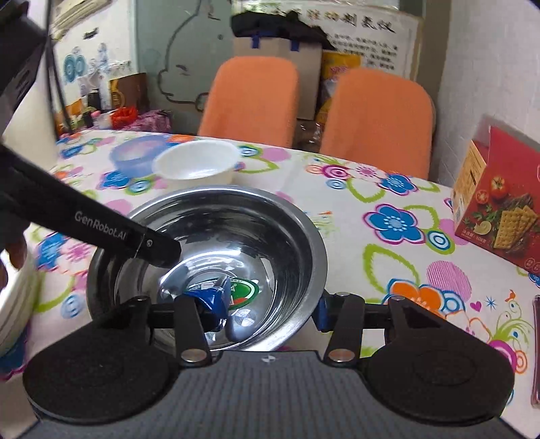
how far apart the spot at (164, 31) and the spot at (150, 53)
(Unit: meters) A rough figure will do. 0.20 m.
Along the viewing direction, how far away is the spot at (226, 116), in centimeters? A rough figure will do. 85 cm.
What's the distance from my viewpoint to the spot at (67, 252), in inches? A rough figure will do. 9 in.
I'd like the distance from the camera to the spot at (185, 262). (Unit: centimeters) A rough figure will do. 15 cm.
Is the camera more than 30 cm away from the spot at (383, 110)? Yep.
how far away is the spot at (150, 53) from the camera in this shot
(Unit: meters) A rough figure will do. 1.29 m.
